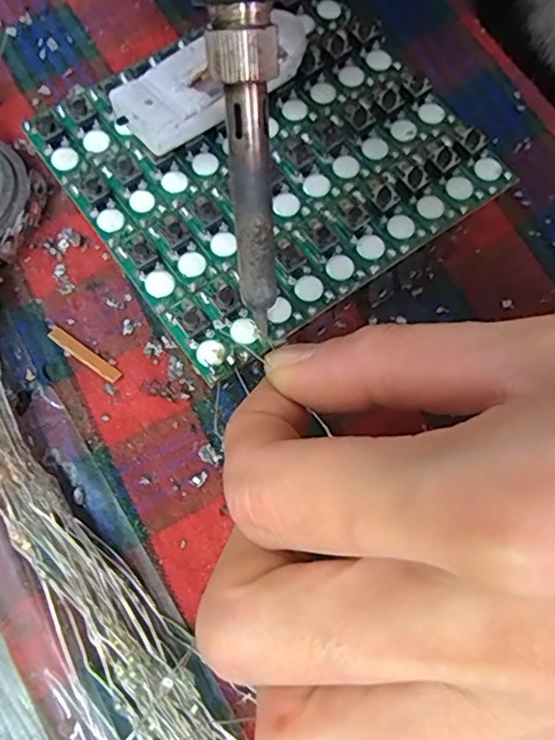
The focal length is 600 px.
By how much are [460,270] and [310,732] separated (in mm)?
124

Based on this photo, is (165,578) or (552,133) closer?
(165,578)

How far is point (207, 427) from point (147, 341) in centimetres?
2.8

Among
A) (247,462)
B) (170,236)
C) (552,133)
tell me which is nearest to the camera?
(247,462)

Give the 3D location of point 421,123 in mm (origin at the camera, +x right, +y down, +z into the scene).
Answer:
(37, -63, 168)

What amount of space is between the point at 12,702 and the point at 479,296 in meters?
0.152

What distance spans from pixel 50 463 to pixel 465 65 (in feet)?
0.537

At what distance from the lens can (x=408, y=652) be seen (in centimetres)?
8.0

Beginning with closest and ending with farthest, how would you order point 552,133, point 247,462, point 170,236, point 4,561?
point 247,462, point 4,561, point 170,236, point 552,133

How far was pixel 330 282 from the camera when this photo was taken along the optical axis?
0.150 metres

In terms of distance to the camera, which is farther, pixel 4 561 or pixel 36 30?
pixel 36 30

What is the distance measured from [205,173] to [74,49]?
73mm

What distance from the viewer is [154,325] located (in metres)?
0.160

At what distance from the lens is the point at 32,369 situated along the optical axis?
6.07 inches

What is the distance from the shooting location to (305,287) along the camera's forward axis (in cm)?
15.0

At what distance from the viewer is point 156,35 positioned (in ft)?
0.653

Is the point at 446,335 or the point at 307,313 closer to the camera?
the point at 446,335

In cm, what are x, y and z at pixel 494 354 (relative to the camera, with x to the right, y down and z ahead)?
(3.7, -0.2, 10.4)

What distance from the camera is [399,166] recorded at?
163mm

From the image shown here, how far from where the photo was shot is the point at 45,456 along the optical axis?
0.146m

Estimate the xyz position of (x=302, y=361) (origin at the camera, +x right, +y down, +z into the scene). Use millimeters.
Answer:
(5, -1, 121)

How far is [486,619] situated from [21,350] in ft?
0.420

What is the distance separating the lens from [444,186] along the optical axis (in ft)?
0.526
